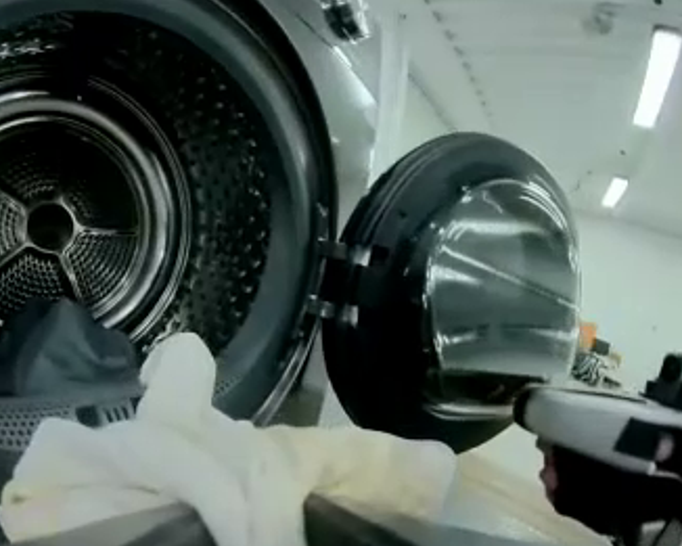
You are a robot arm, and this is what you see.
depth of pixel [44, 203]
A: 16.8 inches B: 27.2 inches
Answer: A: 16.8 inches
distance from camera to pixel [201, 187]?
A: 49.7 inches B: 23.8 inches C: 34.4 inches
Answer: B: 23.8 inches
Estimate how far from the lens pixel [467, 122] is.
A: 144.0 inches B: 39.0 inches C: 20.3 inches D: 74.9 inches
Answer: A: 144.0 inches
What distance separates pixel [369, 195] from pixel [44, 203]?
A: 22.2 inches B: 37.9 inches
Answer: A: 22.2 inches
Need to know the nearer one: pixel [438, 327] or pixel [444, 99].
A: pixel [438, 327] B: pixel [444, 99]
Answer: A: pixel [438, 327]
